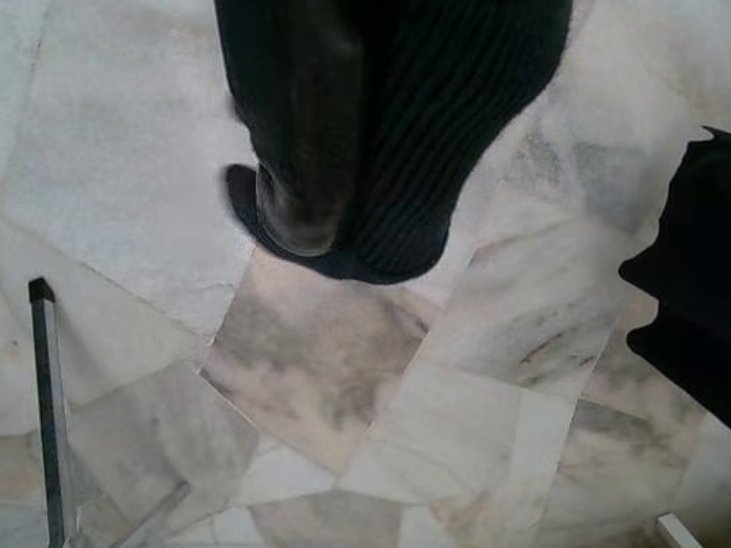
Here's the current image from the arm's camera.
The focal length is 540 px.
The point at (84,409) sits 82.0 centimeters from the camera.
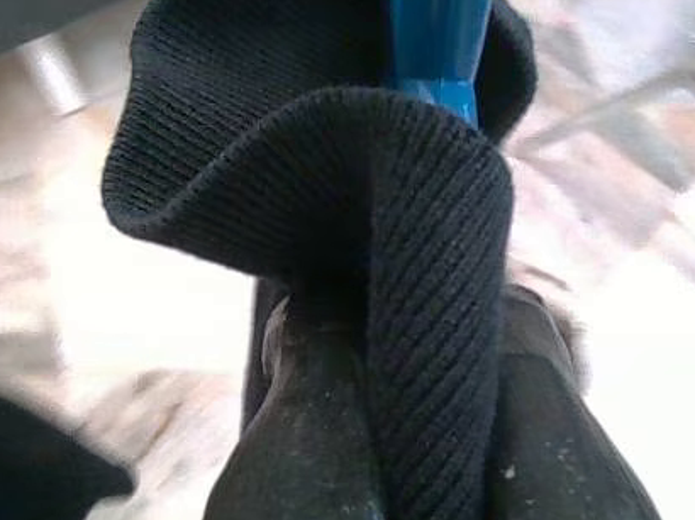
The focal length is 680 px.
The point at (105,387) sits 87.5 centimeters from the camera.
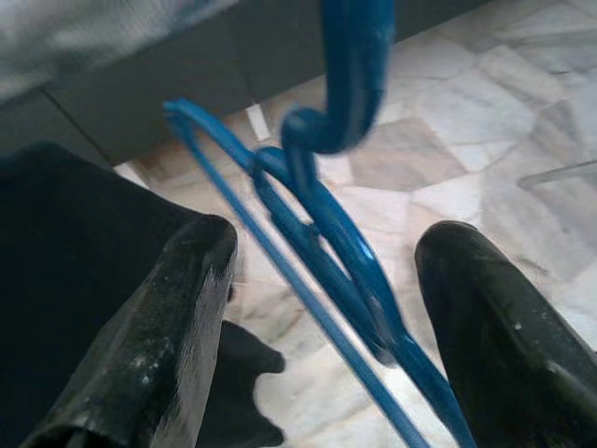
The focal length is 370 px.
The point at (546,217) sits 87.7 centimeters from the camera.
